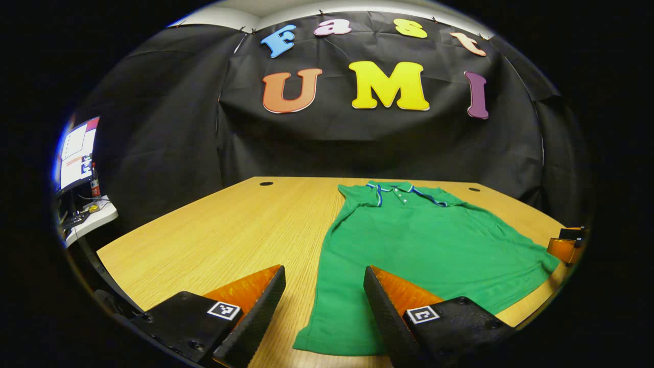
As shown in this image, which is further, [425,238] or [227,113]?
[227,113]

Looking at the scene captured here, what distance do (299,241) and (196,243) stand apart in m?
0.20

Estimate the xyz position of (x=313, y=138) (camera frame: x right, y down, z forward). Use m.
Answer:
(-0.055, -0.242, 0.685)

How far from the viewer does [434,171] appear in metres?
0.62

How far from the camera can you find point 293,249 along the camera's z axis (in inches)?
9.31

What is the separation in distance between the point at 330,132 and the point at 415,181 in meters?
0.43

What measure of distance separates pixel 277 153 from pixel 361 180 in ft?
1.37

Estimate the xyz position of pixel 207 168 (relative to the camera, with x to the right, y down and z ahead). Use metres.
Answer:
(-0.620, -0.108, 0.689)

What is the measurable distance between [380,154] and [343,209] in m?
0.41

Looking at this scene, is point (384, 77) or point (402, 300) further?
point (384, 77)

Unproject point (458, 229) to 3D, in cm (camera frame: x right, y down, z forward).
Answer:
(26.8, 9.8, 24.1)

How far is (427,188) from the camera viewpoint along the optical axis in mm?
487

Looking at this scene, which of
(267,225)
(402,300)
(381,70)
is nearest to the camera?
(402,300)

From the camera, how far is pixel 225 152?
737mm

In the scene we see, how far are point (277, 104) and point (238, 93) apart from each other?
25.6cm

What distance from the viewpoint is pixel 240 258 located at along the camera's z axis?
20.2cm

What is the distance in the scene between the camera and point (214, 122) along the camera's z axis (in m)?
0.66

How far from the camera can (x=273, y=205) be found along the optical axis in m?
0.41

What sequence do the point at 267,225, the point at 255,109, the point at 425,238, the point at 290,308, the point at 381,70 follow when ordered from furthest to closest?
the point at 255,109, the point at 381,70, the point at 267,225, the point at 425,238, the point at 290,308

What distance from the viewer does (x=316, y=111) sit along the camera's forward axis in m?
0.65

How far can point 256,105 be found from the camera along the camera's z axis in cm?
65.1

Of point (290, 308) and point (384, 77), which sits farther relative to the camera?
point (384, 77)

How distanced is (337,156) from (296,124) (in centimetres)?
24.3
